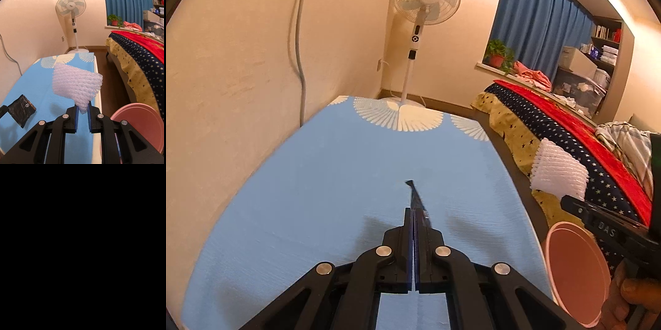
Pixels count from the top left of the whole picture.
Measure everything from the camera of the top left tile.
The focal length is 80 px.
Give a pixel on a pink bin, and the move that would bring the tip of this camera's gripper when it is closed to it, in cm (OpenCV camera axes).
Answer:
(139, 126), offset (25.8, 16.1, 10.5)

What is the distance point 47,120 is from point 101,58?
3.970 feet

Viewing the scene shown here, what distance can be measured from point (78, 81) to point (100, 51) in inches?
59.06

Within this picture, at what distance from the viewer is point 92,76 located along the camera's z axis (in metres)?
0.109

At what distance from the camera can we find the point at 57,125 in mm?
60

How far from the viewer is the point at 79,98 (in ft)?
0.340

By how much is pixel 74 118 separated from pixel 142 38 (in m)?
0.780

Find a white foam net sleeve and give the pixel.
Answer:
(75, 82)

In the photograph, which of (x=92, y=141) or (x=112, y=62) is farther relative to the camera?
(x=112, y=62)

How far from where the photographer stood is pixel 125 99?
0.628 meters

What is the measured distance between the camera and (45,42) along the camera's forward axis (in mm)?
677

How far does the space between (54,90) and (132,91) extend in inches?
17.95

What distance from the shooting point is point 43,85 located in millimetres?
322

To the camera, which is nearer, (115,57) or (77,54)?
(77,54)

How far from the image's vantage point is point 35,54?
0.550 meters

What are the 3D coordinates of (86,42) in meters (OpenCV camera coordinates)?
(0.090, -0.787, 1.401)

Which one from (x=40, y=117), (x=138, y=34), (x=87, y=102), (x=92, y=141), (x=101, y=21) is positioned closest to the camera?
(x=87, y=102)

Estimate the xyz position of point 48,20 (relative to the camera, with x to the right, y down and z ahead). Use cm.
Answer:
(-39.4, -71.3, 61.9)

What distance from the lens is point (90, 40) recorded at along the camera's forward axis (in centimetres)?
136.5
